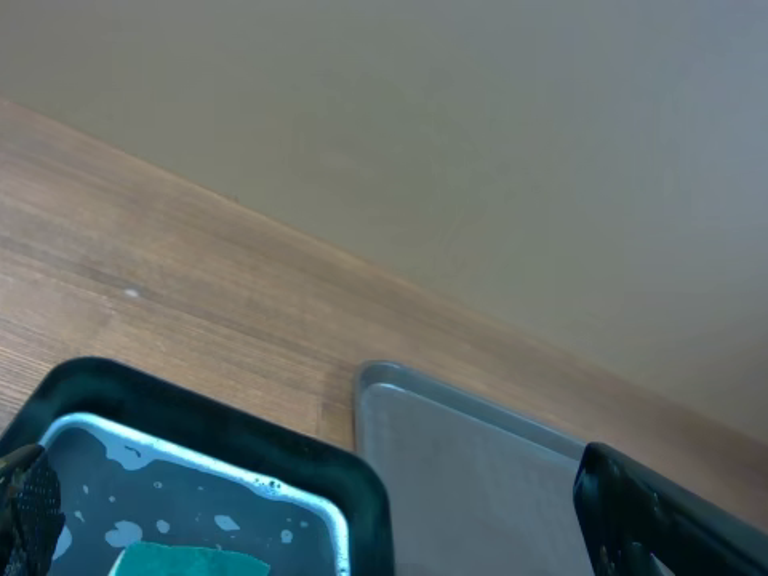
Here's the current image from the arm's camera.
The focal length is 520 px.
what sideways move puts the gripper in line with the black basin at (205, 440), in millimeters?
62 mm to the left
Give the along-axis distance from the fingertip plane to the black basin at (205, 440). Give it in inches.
around 5.9 in
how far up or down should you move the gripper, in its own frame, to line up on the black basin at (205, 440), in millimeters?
129 mm down
